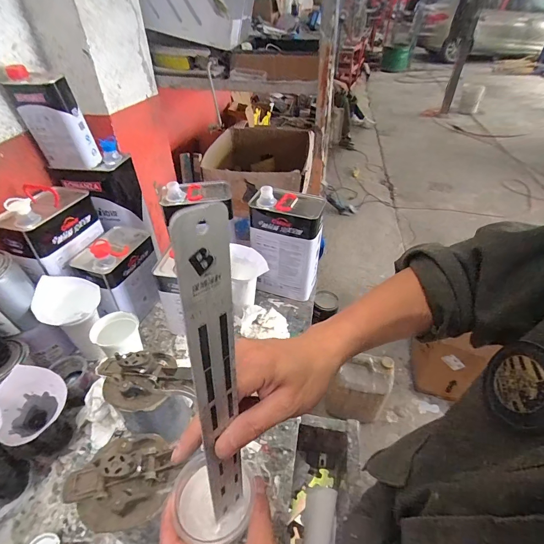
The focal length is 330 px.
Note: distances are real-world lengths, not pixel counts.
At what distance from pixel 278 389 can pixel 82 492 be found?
1.081 feet

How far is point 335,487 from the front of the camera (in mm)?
728

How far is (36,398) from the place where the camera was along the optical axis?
1.879 ft

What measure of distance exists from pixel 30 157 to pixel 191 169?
0.564m

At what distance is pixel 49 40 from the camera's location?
700 mm

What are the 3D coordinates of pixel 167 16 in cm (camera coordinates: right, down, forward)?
(-30.0, -73.5, 93.7)

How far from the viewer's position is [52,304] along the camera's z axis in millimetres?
635

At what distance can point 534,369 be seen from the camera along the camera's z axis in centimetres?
25.1

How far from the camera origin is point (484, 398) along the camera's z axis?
0.287 meters

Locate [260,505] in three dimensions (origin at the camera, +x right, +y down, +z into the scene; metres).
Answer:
(-0.011, 0.214, 0.299)

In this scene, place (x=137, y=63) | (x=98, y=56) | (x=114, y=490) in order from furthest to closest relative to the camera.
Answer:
(x=137, y=63) → (x=98, y=56) → (x=114, y=490)

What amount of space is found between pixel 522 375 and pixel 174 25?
116.5cm

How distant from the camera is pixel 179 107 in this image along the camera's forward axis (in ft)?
3.336

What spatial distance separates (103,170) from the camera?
0.752 metres

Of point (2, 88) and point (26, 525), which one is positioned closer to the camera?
point (26, 525)

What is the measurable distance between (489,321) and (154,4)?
1.136 meters

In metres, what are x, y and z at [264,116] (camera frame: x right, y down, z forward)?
(-0.053, -1.025, 2.149)

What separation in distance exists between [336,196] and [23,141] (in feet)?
7.658

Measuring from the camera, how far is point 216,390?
0.216 meters

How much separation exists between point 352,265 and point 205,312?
7.096 feet

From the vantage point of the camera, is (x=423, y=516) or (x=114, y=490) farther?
(x=114, y=490)

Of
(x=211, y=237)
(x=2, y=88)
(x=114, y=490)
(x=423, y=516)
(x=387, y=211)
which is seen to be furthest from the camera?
(x=387, y=211)

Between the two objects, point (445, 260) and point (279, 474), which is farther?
point (279, 474)
